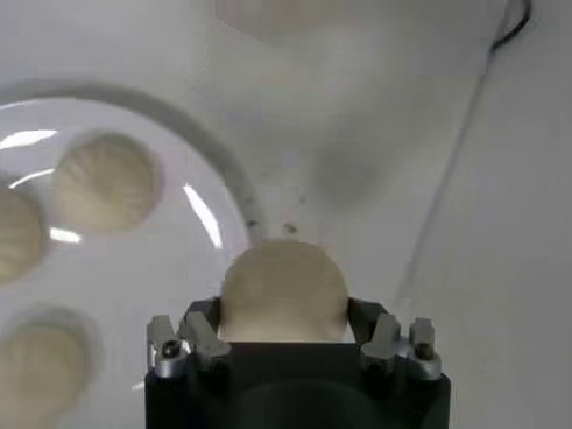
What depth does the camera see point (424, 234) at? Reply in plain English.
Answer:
That's 49.7 centimetres.
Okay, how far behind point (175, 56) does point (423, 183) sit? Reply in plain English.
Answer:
10.8 centimetres, approximately.
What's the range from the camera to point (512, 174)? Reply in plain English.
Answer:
Depth: 53.9 centimetres.
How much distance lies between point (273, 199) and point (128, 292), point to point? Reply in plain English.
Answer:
I get 18.3 centimetres.
